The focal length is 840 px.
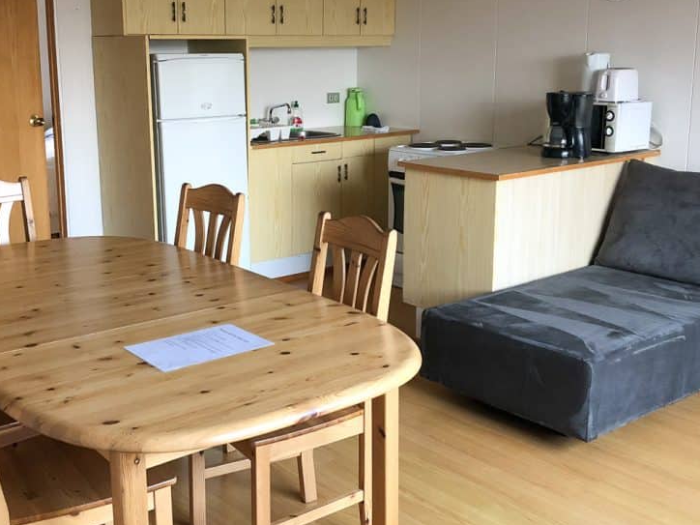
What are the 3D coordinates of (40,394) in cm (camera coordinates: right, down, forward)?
(-65, 28, 174)

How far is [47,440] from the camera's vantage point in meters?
2.14

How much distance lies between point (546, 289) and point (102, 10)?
9.34 feet

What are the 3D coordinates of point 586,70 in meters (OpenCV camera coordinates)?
(1.32, -1.08, 4.75)

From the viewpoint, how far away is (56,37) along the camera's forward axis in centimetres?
458

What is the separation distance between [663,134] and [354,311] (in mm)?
2862

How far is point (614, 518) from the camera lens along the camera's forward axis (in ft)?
9.16

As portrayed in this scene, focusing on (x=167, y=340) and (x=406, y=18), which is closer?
(x=167, y=340)

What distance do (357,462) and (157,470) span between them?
1230 mm

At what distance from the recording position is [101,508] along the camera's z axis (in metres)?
1.89

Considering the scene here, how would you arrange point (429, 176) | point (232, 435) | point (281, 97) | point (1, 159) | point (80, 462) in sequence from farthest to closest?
point (281, 97) > point (1, 159) > point (429, 176) > point (80, 462) > point (232, 435)

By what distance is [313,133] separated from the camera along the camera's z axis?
18.6 feet

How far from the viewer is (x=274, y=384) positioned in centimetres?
182

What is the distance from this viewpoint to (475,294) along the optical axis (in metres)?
3.91

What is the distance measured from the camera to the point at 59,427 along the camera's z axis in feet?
5.28

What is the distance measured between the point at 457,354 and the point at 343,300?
108 cm

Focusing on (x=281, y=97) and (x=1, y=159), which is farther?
(x=281, y=97)

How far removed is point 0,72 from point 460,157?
269 cm

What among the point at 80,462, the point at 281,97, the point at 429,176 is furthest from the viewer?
the point at 281,97

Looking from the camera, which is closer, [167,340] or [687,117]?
[167,340]

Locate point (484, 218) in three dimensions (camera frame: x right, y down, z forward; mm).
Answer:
(599, -196, 3786)

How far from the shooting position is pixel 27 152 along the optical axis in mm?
4963

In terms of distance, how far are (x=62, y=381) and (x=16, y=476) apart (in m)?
0.33
